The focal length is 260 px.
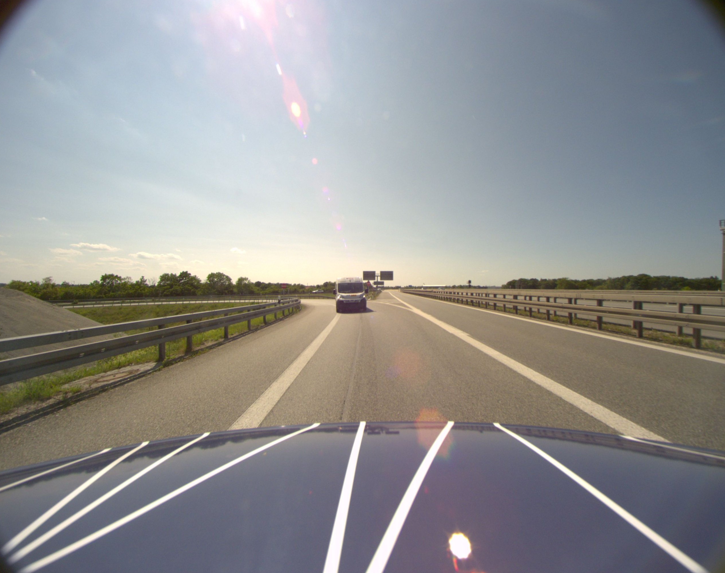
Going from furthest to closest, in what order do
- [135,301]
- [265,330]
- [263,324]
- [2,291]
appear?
[135,301]
[2,291]
[263,324]
[265,330]

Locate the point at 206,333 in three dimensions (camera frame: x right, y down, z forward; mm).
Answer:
(-4433, 1316, 7369)

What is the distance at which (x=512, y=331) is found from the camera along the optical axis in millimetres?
9204

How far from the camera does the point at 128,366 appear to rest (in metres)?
6.29

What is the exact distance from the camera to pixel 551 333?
8525 mm

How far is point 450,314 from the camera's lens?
14.8 m

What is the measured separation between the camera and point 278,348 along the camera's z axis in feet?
24.8

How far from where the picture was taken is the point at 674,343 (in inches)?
284

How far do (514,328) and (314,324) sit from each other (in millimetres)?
8582

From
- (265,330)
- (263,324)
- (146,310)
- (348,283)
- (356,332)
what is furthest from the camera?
(146,310)

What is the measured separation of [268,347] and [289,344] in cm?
60

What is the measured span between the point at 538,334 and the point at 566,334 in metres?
0.81

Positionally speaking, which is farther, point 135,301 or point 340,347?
point 135,301

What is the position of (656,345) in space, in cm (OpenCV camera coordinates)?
(809, 161, 709)

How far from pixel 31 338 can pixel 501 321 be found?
44057mm

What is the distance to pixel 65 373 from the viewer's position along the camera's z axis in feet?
12.7

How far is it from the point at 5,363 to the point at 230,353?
12.8 feet

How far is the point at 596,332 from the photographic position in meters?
9.21

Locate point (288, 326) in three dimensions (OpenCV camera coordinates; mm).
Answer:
(-3509, 1873, 12232)

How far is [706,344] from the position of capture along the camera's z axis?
287 inches

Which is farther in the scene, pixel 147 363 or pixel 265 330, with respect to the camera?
pixel 265 330

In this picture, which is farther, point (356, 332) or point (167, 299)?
point (167, 299)

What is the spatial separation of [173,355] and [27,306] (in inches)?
1648
